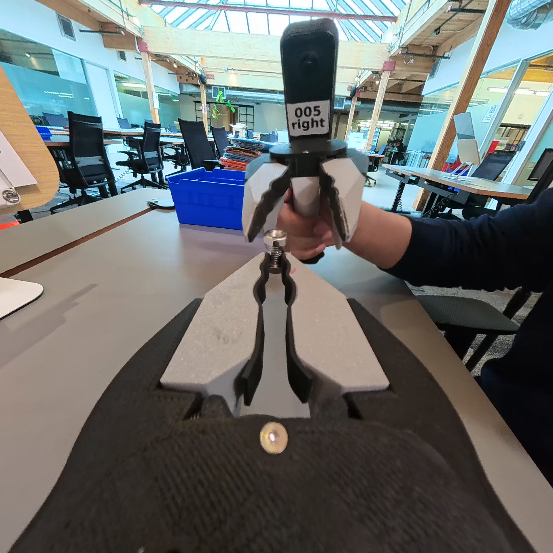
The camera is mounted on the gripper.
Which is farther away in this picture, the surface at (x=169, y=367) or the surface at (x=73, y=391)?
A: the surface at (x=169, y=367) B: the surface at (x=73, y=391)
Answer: B
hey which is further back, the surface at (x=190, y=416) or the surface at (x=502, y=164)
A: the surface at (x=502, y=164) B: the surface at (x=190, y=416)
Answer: A
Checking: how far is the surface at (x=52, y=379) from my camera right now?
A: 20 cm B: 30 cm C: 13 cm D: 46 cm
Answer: A
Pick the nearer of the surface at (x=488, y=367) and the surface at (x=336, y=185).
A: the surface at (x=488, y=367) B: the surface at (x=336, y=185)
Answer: B
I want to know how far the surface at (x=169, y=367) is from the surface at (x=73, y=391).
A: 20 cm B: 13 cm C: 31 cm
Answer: A
